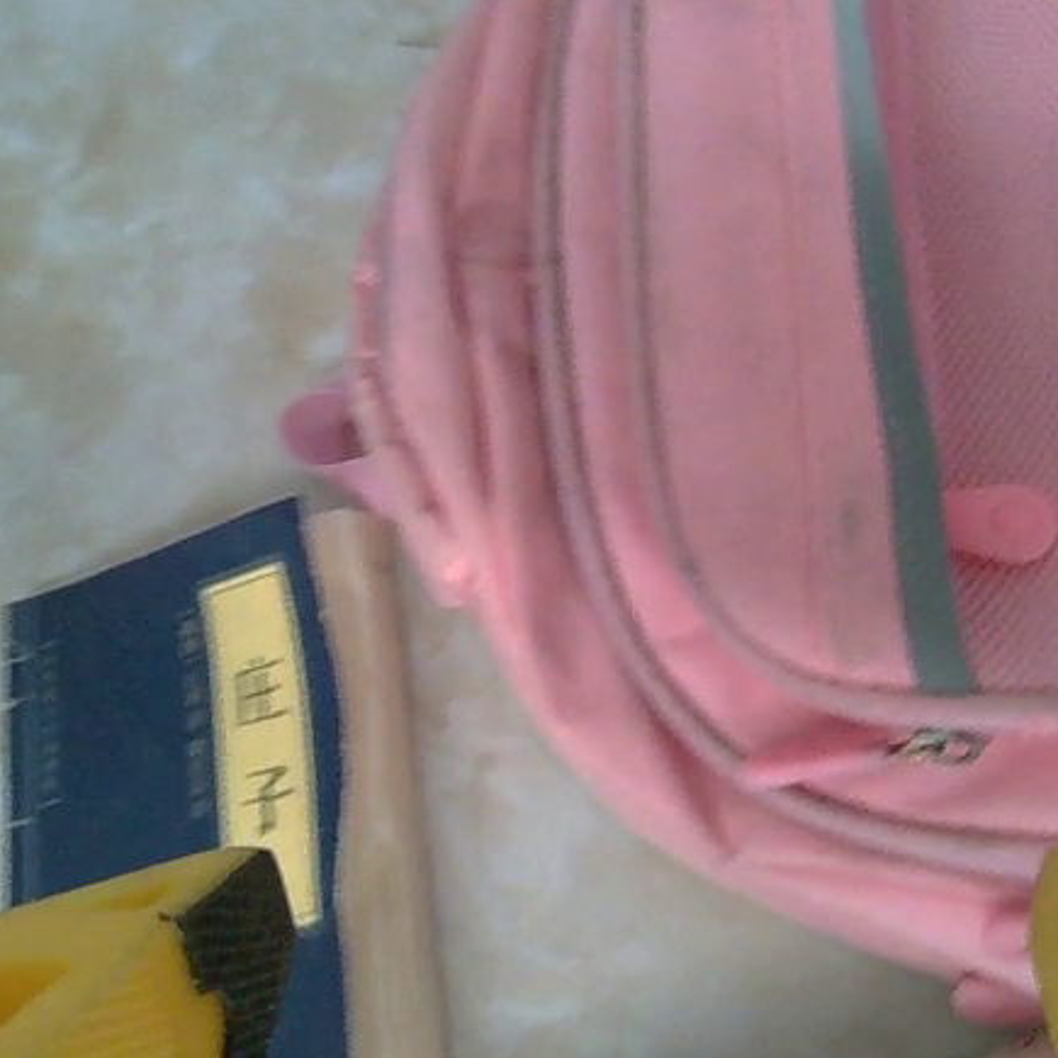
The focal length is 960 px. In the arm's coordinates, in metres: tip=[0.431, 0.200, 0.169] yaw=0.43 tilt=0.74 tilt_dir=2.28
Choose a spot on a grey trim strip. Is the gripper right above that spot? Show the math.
Grey trim strip: pixel (932, 626)
Spot straight below the gripper: (789, 835)
Offset right in the image ≈ 0.030 m
Offset up in the image ≈ 0.036 m
Image right, in the arm's axes = (cos(yaw), sin(yaw)) = (cos(0.43), sin(0.43)) = (0.909, 0.417)
Image up, in the arm's axes = (-sin(yaw), cos(yaw)) = (-0.417, 0.909)
Move = offset right · image right + offset up · image up = 0.030 · (0.909, 0.417) + 0.036 · (-0.417, 0.909) = (0.012, 0.045) m
New position = tip + move = (0.431, 0.200) + (0.012, 0.045) = (0.443, 0.245) m
Distance to move = √(0.012² + 0.045²) = 0.047 m
Lined up (within 0.02 m)? 0.047 ≥ 0.02, so no
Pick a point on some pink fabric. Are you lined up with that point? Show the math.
Pink fabric: pixel (601, 402)
Spot straight below the gripper: (789, 835)
Offset right in the image ≈ -0.035 m
Offset up in the image ≈ 0.091 m
Image right, in the arm's axes = (cos(yaw), sin(yaw)) = (cos(0.43), sin(0.43)) = (0.909, 0.417)
Image up, in the arm's axes = (-sin(yaw), cos(yaw)) = (-0.417, 0.909)
Move = offset right · image right + offset up · image up = -0.035 · (0.909, 0.417) + 0.091 · (-0.417, 0.909) = (-0.070, 0.068) m
New position = tip + move = (0.431, 0.200) + (-0.070, 0.068) = (0.361, 0.268) m
Distance to move = √((-0.070)² + 0.068²) = 0.098 m
Lined up (within 0.02 m)? 0.098 ≥ 0.02, so no
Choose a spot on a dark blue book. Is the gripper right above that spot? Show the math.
Dark blue book: pixel (171, 679)
Spot straight below the gripper: (789, 835)
Offset right in the image ≈ -0.174 m
Offset up in the image ≈ 0.039 m
Image right, in the arm's axes = (cos(yaw), sin(yaw)) = (cos(0.43), sin(0.43)) = (0.909, 0.417)
Image up, in the arm's axes = (-sin(yaw), cos(yaw)) = (-0.417, 0.909)
Move = offset right · image right + offset up · image up = -0.174 · (0.909, 0.417) + 0.039 · (-0.417, 0.909) = (-0.174, -0.037) m
New position = tip + move = (0.431, 0.200) + (-0.174, -0.037) = (0.257, 0.163) m
Distance to move = √((-0.174)² + (-0.037)²) = 0.178 m
Lined up (within 0.02 m)? 0.178 ≥ 0.02, so no
